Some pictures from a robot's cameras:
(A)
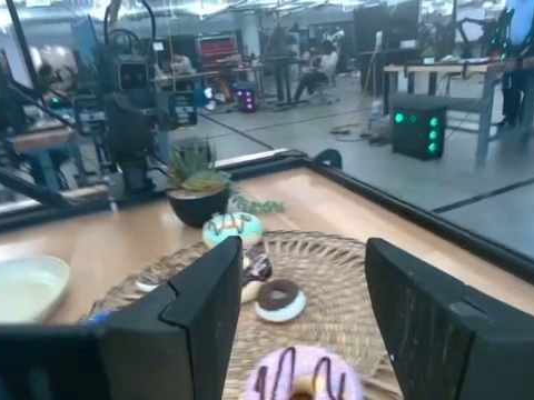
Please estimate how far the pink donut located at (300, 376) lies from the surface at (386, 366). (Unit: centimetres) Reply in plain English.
The distance from the pink donut located at (300, 376) to the surface at (386, 366) is 7.5 centimetres.
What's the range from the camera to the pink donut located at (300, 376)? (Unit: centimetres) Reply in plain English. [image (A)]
The pink donut located at (300, 376) appears at a camera distance of 26.3 centimetres.
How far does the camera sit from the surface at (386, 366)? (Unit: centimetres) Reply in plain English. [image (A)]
The camera sees the surface at (386, 366) at a depth of 28.7 centimetres.
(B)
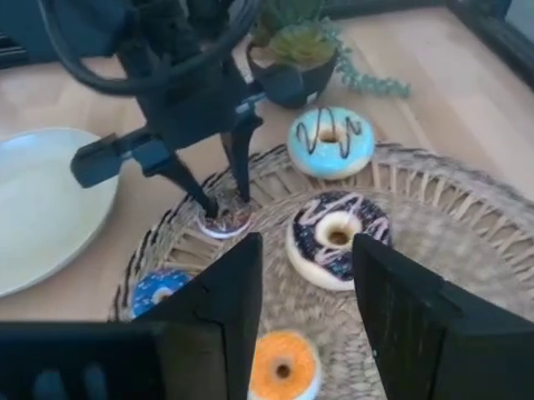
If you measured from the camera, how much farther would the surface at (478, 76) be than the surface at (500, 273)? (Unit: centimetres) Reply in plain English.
Seen from the camera, the surface at (478, 76) lies further off than the surface at (500, 273) by about 14.9 centimetres.
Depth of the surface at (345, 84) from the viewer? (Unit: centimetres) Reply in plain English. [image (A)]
The distance from the camera to the surface at (345, 84) comes out to 406.6 centimetres.
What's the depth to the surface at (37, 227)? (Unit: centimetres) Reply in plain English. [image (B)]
The distance between the lens and the surface at (37, 227) is 33.6 centimetres.
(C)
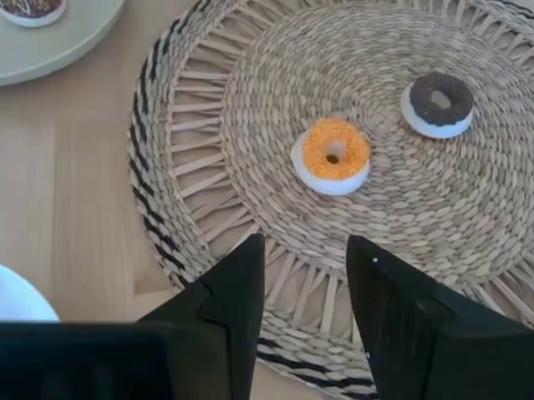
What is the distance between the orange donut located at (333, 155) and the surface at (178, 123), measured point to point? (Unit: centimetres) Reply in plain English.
Going straight from the orange donut located at (333, 155) to the surface at (178, 123) covers 11.0 centimetres.
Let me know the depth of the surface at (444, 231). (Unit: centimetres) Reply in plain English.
The camera is separated from the surface at (444, 231) by 22.1 centimetres.
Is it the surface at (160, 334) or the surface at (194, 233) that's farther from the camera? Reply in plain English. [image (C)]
Looking at the surface at (160, 334) and the surface at (194, 233), the one further back is the surface at (194, 233).
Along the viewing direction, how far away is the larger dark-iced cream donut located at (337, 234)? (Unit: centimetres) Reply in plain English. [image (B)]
The larger dark-iced cream donut located at (337, 234) appears at a camera distance of 27.8 centimetres.
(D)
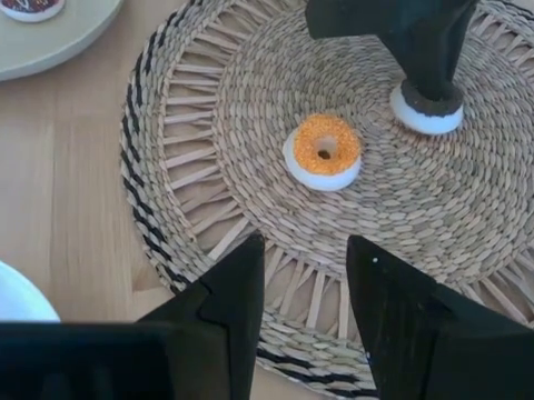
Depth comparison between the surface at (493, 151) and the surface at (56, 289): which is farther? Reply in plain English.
In this photo, of the surface at (493, 151) and the surface at (56, 289), the more distant one is the surface at (493, 151).
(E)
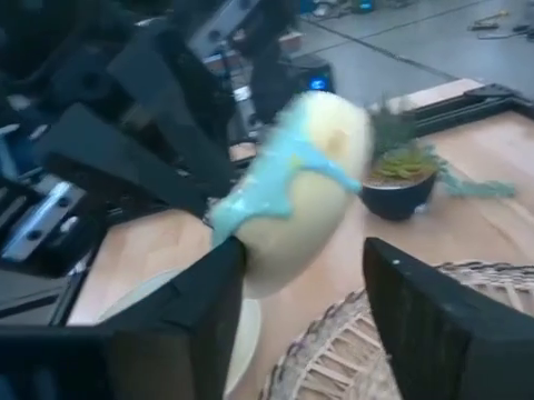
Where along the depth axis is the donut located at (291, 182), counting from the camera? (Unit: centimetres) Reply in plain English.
The estimated depth of the donut located at (291, 182) from the camera is 10.0 centimetres.
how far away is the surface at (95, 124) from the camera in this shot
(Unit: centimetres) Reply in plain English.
The distance from the camera to the surface at (95, 124) is 14.9 centimetres.
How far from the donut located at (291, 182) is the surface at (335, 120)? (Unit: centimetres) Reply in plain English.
The estimated distance from the donut located at (291, 182) to the surface at (335, 120) is 2.3 centimetres.
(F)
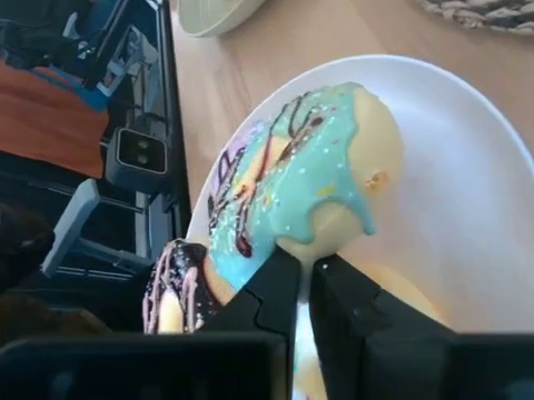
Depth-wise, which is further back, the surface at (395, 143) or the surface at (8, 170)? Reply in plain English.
Of the surface at (395, 143) and the surface at (8, 170), the one farther from the camera is the surface at (8, 170).
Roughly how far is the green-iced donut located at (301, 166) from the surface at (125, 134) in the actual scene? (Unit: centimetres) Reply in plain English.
The 3D distance between the green-iced donut located at (301, 166) and the surface at (125, 134) comes to 24.5 centimetres.
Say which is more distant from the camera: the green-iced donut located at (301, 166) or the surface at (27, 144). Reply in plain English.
Of the green-iced donut located at (301, 166) and the surface at (27, 144), the more distant from the viewpoint is the surface at (27, 144).
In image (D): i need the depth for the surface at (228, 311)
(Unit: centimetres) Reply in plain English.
Relative to the camera, the surface at (228, 311) sits at a depth of 6.5 centimetres.
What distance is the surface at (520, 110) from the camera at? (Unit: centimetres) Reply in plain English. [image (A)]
Measured from the camera, the surface at (520, 110) is 287.1 centimetres away.
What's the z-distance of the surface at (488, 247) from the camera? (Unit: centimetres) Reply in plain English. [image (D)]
The surface at (488, 247) has a depth from the camera of 21.8 centimetres.
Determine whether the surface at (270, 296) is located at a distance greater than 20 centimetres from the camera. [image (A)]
Yes
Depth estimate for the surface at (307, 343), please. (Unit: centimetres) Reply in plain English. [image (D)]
The image puts the surface at (307, 343) at a depth of 19.1 centimetres.
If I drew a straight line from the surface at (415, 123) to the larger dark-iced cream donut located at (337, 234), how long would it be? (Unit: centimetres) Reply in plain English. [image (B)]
The direct distance between the surface at (415, 123) and the larger dark-iced cream donut located at (337, 234) works out to 17.9 centimetres.
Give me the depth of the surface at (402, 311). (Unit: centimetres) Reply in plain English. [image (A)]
Seen from the camera, the surface at (402, 311) lies at a depth of 8.1 centimetres.
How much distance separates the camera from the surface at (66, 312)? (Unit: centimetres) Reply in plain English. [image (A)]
From where the picture was taken, the surface at (66, 312) is about 39.8 centimetres away.
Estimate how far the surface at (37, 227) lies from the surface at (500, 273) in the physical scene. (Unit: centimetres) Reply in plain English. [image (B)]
Measured in 3D, the distance from the surface at (500, 273) to the surface at (37, 227) is 39.6 centimetres.
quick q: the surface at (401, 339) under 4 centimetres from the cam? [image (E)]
No
